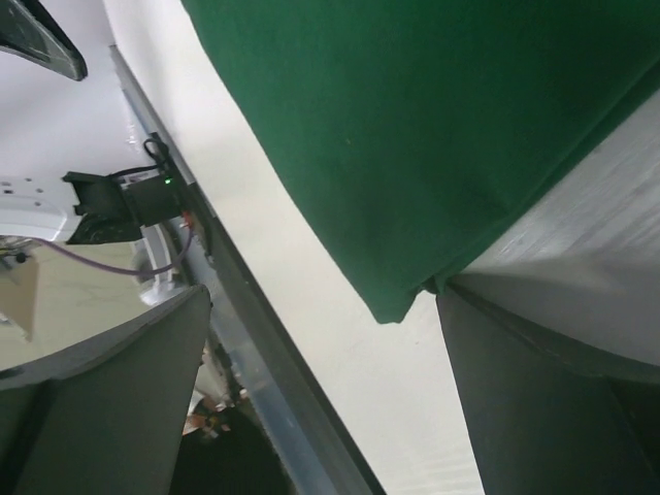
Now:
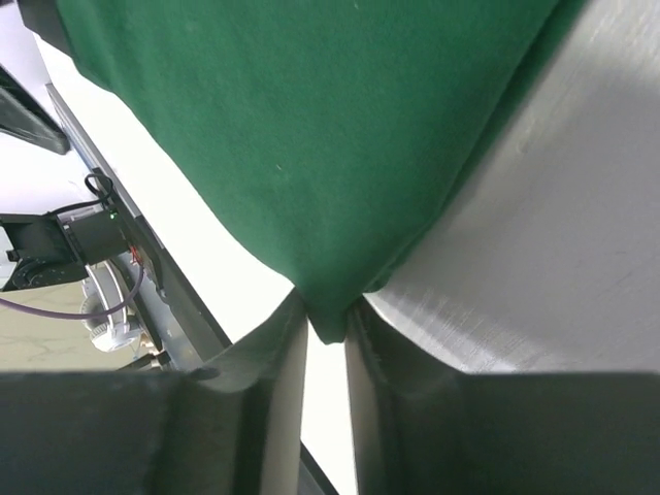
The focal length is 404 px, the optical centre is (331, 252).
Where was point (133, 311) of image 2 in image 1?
[177, 271]
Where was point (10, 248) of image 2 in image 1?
[77, 202]
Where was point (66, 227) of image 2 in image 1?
[125, 189]
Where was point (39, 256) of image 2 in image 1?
[101, 213]
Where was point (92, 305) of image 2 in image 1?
[139, 262]
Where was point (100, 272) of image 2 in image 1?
[150, 232]
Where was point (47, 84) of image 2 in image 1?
[111, 45]
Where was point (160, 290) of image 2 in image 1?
[208, 256]
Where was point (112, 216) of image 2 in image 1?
[168, 181]
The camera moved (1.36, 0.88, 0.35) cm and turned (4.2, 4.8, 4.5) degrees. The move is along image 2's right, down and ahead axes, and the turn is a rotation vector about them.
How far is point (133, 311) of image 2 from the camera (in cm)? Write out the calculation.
In image 1: (177, 271)
Lens distortion: small
Without the rotation = (177, 271) rotated by (-4.2, -4.8, -4.5) degrees = (139, 316)
Shift in x = 139 - 133 = 6 px, too small to triangulate
Depth ≈ 87.7 cm
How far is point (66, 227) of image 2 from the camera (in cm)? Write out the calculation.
In image 1: (125, 189)
Lens distortion: small
Without the rotation = (125, 189) rotated by (-4.2, -4.8, -4.5) degrees = (79, 235)
Shift in x = 79 - 66 = 13 px
Pixels from centre = 79 - 331 = -252 px
Depth = (focal length * move right - pixels from centre * move ahead) / shift = (404 * 1.36 - (-252) * 0.35) / 13 = (549.44 - (-88.2)) / 13 = 637.64 / 13 = 49.0 cm
